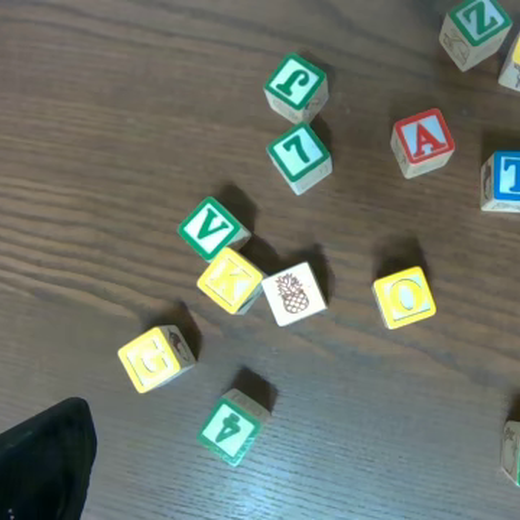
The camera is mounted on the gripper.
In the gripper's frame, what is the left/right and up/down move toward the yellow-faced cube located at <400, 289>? Right: 0.050 metres and down: 0.064 metres
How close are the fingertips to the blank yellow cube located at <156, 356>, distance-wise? About 0.209 metres
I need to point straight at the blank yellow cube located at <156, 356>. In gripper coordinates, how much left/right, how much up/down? Left: 0.095 metres and down: 0.102 metres
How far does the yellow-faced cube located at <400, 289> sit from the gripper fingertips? About 0.187 metres
